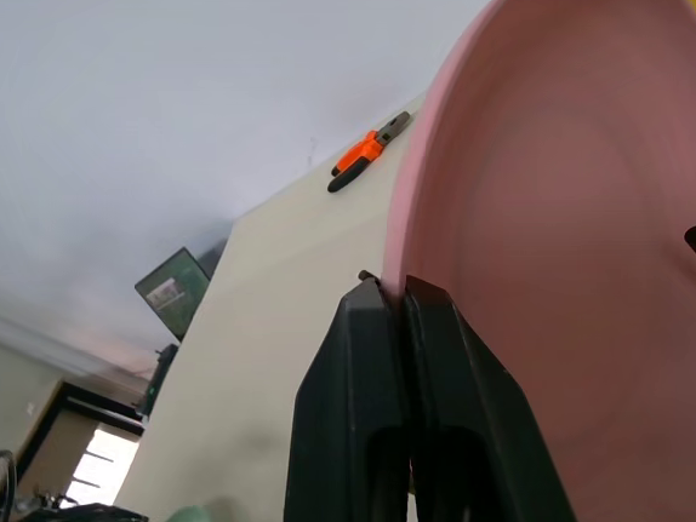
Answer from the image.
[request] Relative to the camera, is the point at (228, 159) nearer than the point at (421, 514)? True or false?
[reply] false
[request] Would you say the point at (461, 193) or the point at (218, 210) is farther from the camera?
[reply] point at (218, 210)
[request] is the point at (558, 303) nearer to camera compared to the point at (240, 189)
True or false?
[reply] true
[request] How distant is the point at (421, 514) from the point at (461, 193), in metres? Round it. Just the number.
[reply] 0.08
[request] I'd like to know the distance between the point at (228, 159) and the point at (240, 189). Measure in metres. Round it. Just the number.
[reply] 0.07
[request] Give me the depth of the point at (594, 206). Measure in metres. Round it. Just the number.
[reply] 0.16
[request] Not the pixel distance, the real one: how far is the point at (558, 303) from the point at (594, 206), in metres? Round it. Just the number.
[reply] 0.04
